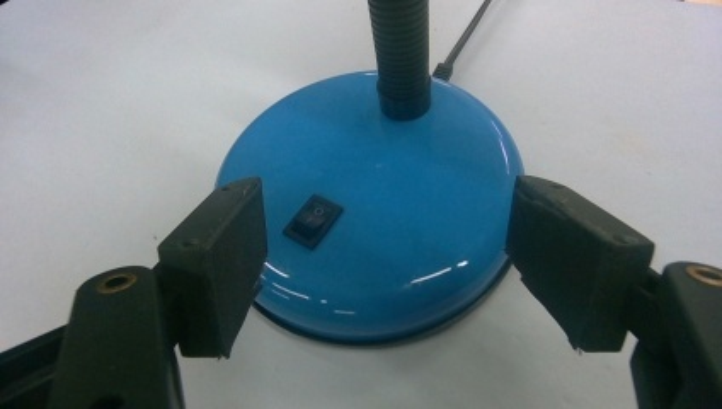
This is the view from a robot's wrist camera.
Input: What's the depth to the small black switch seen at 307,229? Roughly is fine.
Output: 14 cm.
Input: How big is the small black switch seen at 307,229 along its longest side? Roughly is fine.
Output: 2 cm.
